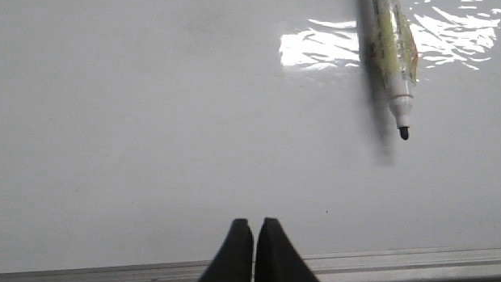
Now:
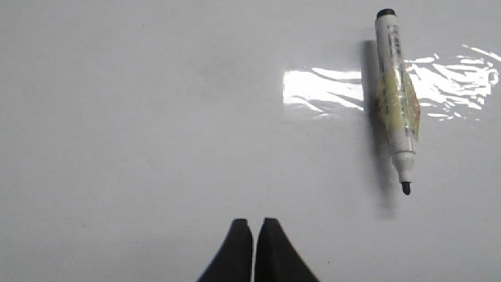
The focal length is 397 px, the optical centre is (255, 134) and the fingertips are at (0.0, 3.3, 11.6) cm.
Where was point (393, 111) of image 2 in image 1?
[388, 54]
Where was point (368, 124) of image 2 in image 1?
[364, 72]
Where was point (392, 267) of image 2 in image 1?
[391, 213]
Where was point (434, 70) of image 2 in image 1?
[433, 13]
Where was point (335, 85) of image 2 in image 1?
[329, 33]
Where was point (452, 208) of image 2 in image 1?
[452, 151]
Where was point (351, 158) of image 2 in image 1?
[347, 107]
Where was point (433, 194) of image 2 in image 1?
[432, 138]
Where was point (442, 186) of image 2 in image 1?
[441, 129]
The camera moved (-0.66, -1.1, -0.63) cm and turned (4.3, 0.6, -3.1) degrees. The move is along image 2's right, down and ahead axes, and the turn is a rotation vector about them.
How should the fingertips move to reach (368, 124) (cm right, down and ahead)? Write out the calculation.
Same point in image 1: (364, 72)
Lens distortion: small
Without the rotation = (364, 72) rotated by (-4.3, -0.6, 3.1) degrees = (361, 108)
Shift in y = 108 − 124 = -16 px
Pixels from centre = 108 − 134 = -26 px
Depth = (focal length × move down − pixels from centre × move ahead) ÷ shift = (397 × (-1.1) − (-26) × (-0.63)) ÷ (-16) = (-436.7 − 16.38) ÷ (-16) = -453.08 ÷ (-16) = 28.3 cm
Right of the camera = (x − centre x) × depth ÷ focal length = (368 − 255) × 28.3 ÷ 397 = 8.1 cm
Down from the camera = (y − centre y) × depth ÷ focal length = (124 − 134) × 28.3 ÷ 397 = -0.7 cm
Offset = (right, down, depth) − fingertips = (8.1, -0.7, 28.3) − (0.0, 3.3, 11.6) = (8.1, -4.0, 16.7) cm
Would the fingertips close on that exact spot? no
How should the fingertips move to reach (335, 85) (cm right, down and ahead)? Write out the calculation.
Same point in image 1: (329, 33)
Lens distortion: small
Without the rotation = (329, 33) rotated by (-4.3, -0.6, 3.1) degrees = (328, 68)
Shift in y = 68 − 85 = -17 px
Pixels from centre = 68 − 134 = -66 px
Depth = (focal length × move down − pixels from centre × move ahead) ÷ shift = (397 × (-1.1) − (-66) × (-0.63)) ÷ (-17) = (-436.7 − 41.58) ÷ (-17) = -478.28 ÷ (-17) = 28.1 cm
Right of the camera = (x − centre x) × depth ÷ focal length = (335 − 255) × 28.1 ÷ 397 = 5.7 cm
Down from the camera = (y − centre y) × depth ÷ focal length = (85 − 134) × 28.1 ÷ 397 = -3.5 cm
Offset = (right, down, depth) − fingertips = (5.7, -3.5, 28.1) − (0.0, 3.3, 11.6) = (5.7, -6.8, 16.5) cm
Would the fingertips close on that exact spot? no
